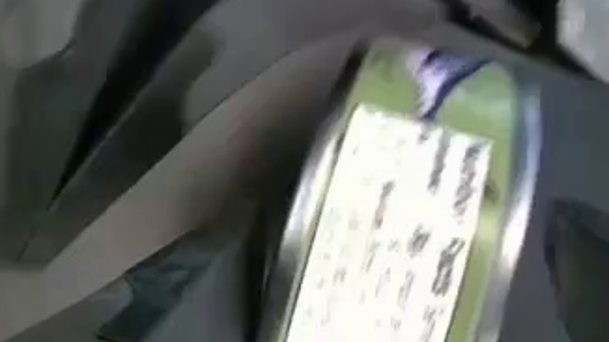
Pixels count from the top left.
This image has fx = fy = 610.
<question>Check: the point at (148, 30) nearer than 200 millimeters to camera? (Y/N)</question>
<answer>Y</answer>
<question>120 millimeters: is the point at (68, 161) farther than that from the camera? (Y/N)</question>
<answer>N</answer>
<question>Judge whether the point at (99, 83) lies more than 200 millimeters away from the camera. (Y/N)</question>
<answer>N</answer>
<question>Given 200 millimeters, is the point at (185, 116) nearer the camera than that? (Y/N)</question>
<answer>Y</answer>
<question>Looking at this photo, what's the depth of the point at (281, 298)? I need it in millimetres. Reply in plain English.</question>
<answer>Roughly 90 millimeters from the viewpoint.</answer>
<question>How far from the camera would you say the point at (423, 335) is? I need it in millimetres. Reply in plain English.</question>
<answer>Estimated at 87 millimeters.</answer>
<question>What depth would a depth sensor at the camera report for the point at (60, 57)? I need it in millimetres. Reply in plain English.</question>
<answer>85 millimeters or so.</answer>
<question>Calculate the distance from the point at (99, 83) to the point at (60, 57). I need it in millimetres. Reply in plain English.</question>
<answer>It comes to 7 millimeters.</answer>
